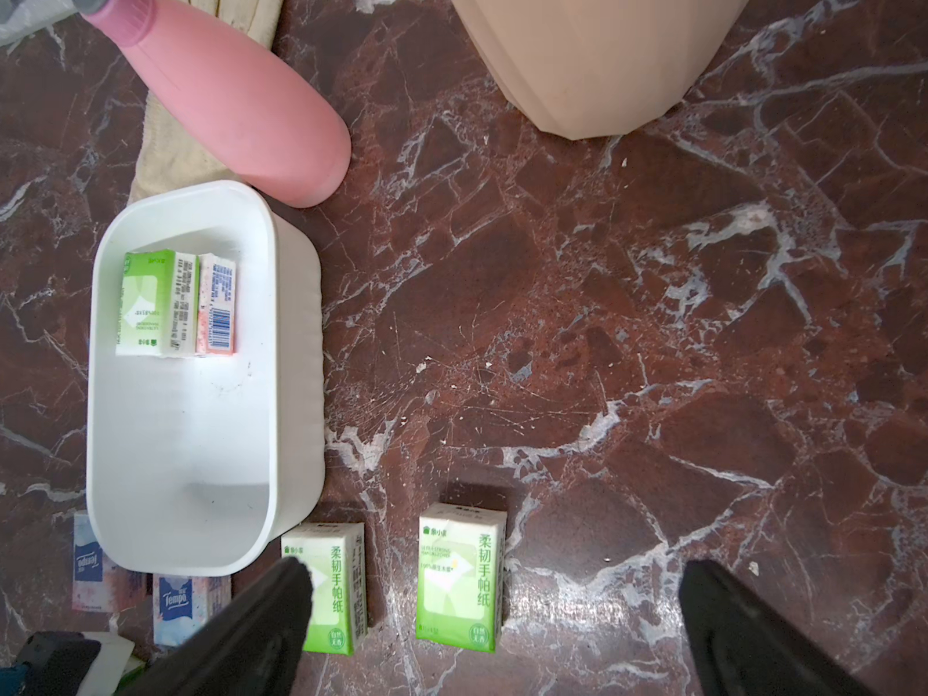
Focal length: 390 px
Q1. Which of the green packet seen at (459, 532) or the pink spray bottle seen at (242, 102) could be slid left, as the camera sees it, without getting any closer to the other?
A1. The pink spray bottle

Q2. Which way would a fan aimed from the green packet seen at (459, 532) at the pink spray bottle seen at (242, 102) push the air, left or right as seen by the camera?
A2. Left

